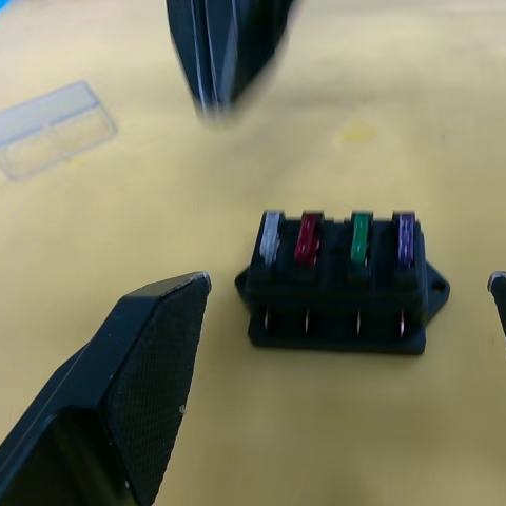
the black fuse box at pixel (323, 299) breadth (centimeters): 4.5
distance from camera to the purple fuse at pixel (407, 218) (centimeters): 14.1
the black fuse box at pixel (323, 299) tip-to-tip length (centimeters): 8.2
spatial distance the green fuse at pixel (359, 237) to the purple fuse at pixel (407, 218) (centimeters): 1.8
